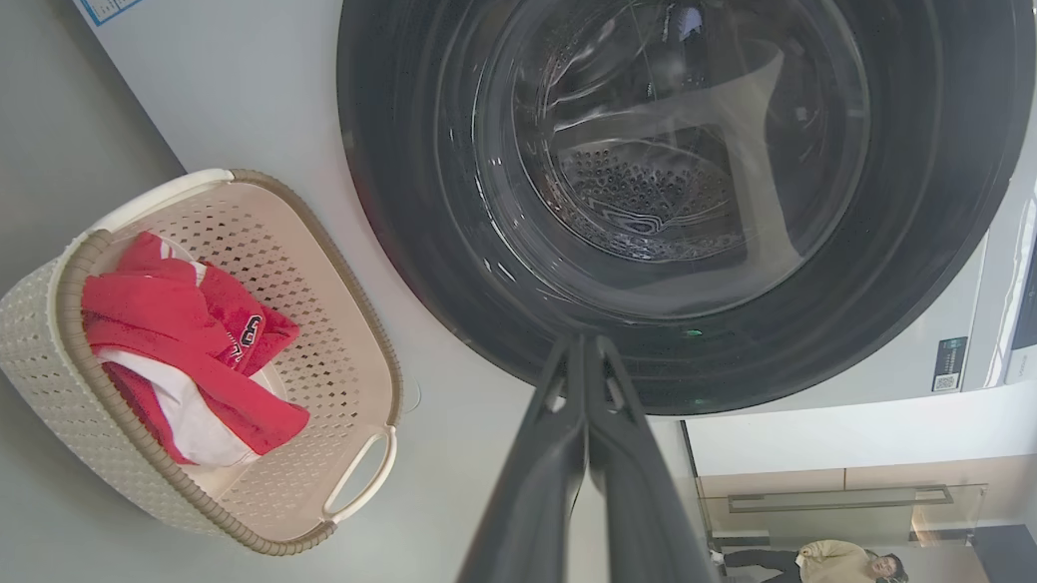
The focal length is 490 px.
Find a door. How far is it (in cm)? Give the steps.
Location: (934, 214)
Opposite edges: (348, 164), (1014, 164)
Span in pixels = 1014 - 348 = 666 px
Real span ≈ 43.5 cm
Distance = focal length * real span / span in pixels = 490 * 43.5 / 666 = 32.0 cm
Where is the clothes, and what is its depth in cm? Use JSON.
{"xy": [167, 322], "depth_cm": 30.9}
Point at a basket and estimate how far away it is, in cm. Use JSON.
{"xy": [37, 332], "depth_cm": 23.3}
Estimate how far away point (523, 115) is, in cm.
38.8
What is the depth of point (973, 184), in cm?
30.3
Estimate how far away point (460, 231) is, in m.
0.381
